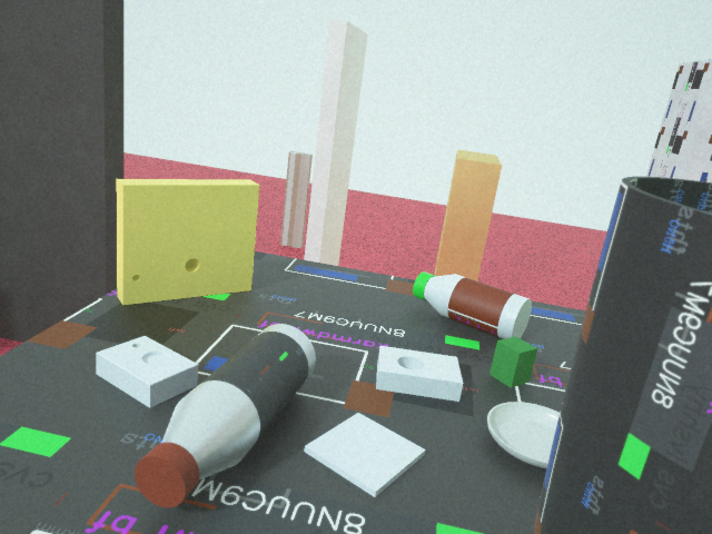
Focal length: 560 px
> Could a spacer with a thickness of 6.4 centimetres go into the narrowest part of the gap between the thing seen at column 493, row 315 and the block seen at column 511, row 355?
No
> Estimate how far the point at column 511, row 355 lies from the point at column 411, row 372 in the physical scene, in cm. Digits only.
9.2
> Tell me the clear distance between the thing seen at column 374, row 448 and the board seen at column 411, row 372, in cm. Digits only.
4.5
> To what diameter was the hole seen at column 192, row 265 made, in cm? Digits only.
1.5
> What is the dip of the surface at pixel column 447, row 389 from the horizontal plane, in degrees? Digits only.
90
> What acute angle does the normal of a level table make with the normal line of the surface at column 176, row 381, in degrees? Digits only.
89
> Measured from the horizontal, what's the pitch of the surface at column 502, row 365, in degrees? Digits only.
90
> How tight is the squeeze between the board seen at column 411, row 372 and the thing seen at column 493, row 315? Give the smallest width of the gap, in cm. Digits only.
9.0
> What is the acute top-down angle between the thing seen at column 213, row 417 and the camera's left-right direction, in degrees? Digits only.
73
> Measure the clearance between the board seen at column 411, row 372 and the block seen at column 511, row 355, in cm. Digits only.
3.4
